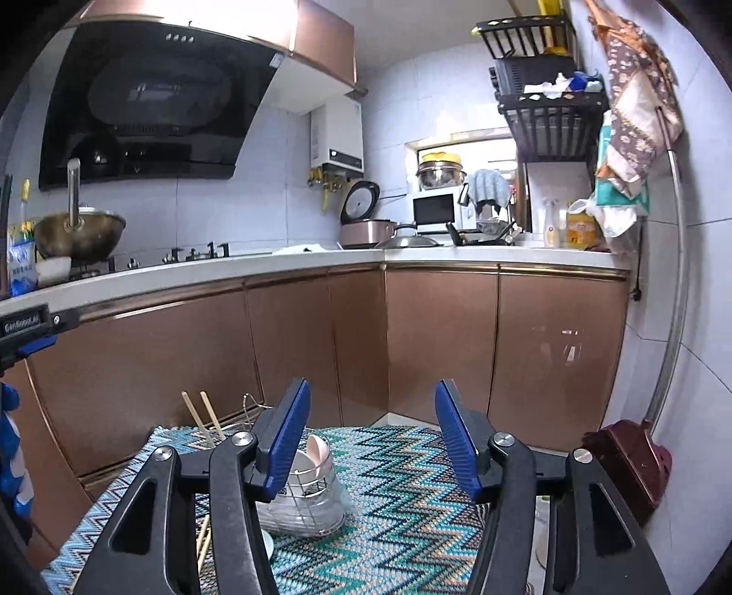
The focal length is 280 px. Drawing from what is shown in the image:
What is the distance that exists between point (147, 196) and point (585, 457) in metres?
1.273

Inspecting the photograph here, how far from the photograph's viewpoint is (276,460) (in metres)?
0.076

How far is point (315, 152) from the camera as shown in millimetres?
1363

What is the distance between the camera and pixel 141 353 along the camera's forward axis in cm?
42.2

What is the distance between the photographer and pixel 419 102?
4.567ft

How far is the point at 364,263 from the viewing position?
99.4cm

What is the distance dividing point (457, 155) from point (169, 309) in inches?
61.26

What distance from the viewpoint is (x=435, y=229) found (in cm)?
147.6

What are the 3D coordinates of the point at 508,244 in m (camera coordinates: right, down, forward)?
(0.600, -0.296, 1.119)

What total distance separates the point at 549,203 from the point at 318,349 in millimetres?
1205

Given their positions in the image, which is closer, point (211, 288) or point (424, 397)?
point (211, 288)

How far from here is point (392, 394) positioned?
1195 mm

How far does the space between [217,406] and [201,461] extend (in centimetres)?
62.7

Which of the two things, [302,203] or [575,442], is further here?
[302,203]

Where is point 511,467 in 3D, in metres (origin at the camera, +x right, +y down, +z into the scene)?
(0.040, 0.045, 0.066)

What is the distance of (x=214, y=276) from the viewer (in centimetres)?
55.1

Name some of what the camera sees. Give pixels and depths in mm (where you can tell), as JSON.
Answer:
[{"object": "microwave", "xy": [435, 208], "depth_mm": 1452}, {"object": "rice cooker", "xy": [366, 229], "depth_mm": 1444}, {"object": "pale spoon", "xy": [316, 451], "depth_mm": 260}, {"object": "wok", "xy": [80, 236]}, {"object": "dark red dustpan", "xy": [632, 467]}, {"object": "utensil holder", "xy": [307, 499], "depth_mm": 244}]

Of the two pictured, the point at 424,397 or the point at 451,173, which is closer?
the point at 424,397
